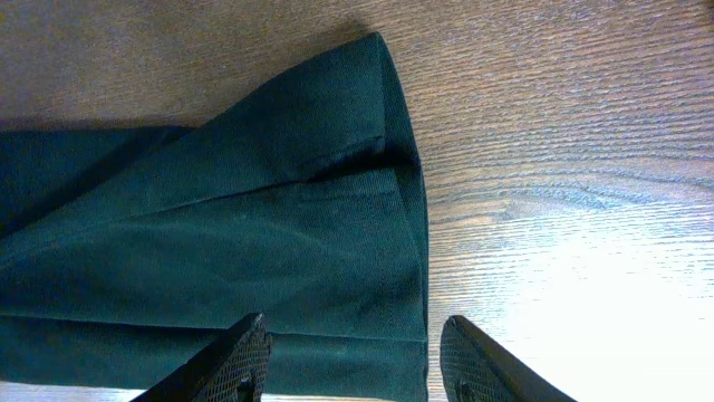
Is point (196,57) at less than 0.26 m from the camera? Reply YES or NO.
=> YES
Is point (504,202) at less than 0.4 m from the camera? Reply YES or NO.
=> YES
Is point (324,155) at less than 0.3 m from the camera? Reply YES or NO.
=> YES
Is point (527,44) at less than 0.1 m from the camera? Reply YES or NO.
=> NO
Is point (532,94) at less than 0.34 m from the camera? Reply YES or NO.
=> YES
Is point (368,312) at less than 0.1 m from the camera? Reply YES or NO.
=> NO
